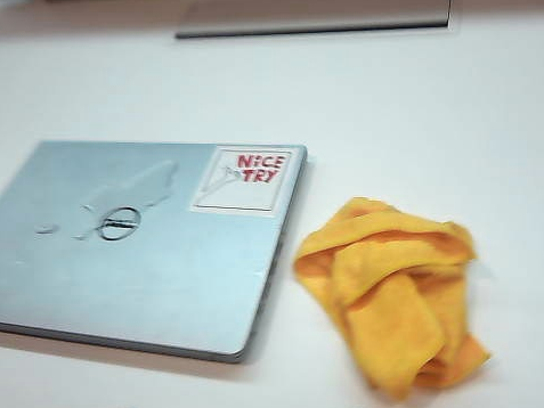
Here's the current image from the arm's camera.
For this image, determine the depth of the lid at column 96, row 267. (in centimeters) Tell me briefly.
About 47.2 cm.

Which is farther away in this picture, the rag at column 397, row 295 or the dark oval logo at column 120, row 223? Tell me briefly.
The dark oval logo, it's more distant.

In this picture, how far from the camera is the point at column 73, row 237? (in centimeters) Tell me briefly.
50.5 cm, roughly.

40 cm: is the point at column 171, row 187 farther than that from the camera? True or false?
true

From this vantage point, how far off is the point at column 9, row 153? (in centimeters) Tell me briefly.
About 65.6 cm from the camera.

